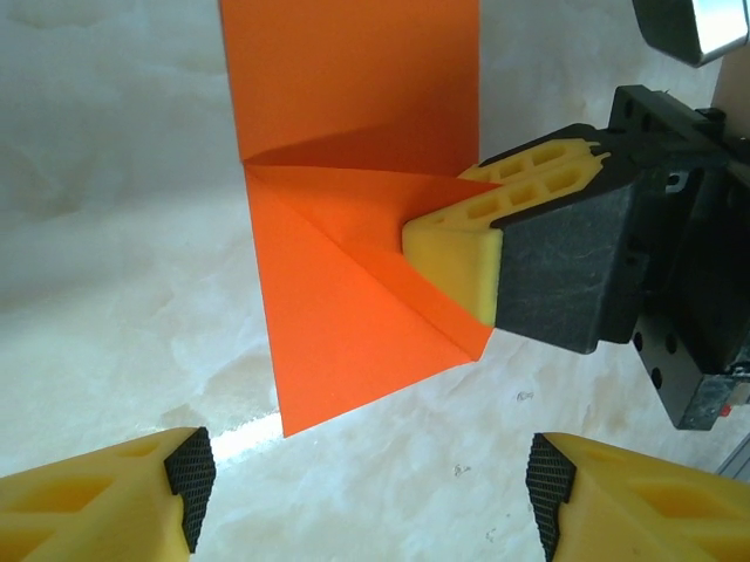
Is the bright orange paper sheet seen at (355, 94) still farther away than 5 cm along the line the tool tip is pointing? Yes or no?

Yes.

How big a vertical shift, in the end effector's frame, aims the gripper at the bright orange paper sheet, in centimeters? Reply in plain English.

Target offset 6 cm up.

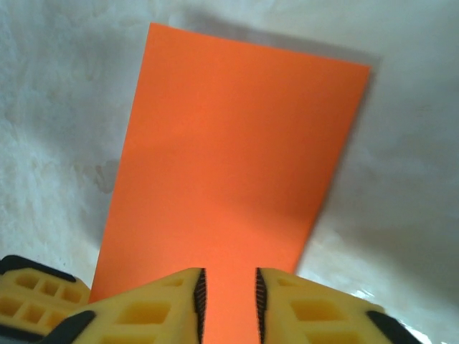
Is the orange sheet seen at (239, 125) still farther away than 2.2 cm along the line the tool tip is pointing? Yes or no?

Yes.

How big a vertical shift, in the end effector's frame, aims the gripper at the orange sheet, in centimeters? Reply in plain English.

Target offset 4 cm up.

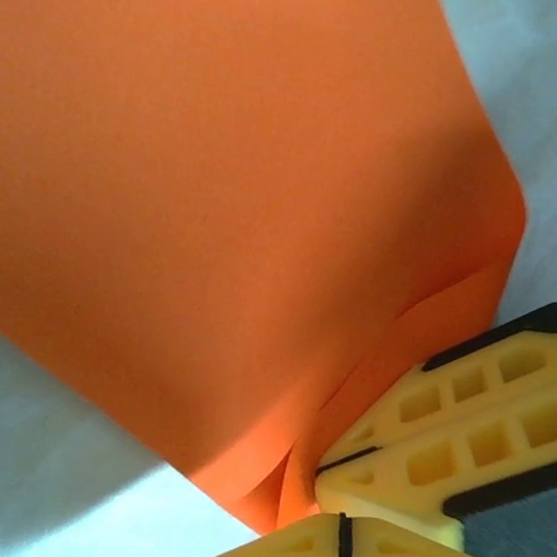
Is the orange sheet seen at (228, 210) still farther away than 1 cm along the line the tool tip is pointing? Yes or no?

Yes.

How big a vertical shift, in the end effector's frame, aims the gripper at the orange sheet, in centimeters? Reply in plain English.

Target offset 5 cm up.

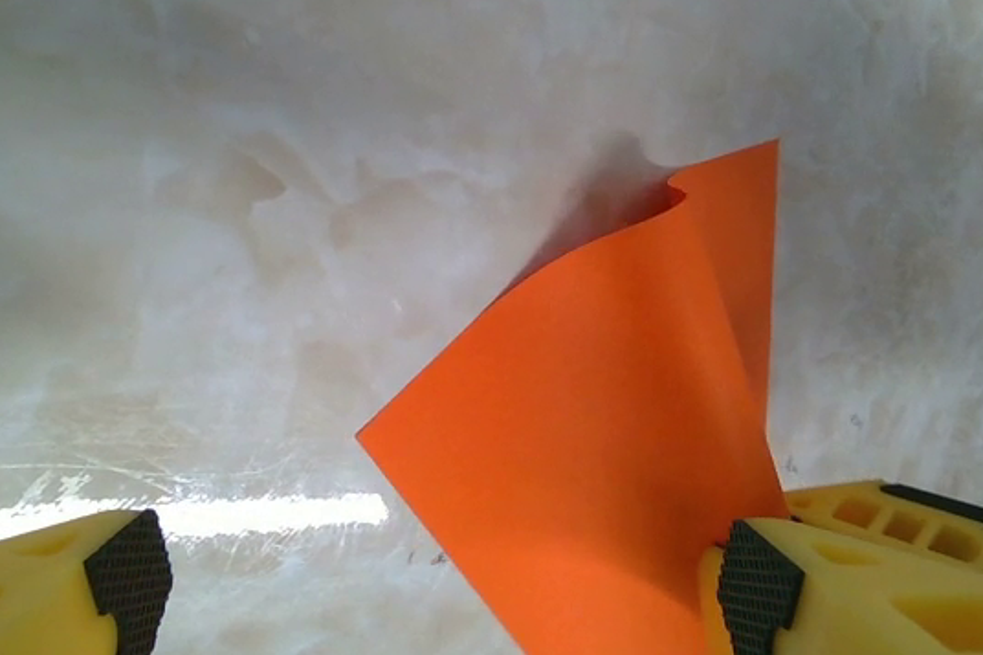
Is the bright orange paper sheet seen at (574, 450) still farther away than 5 cm along the line the tool tip is pointing? Yes or no?

Yes.

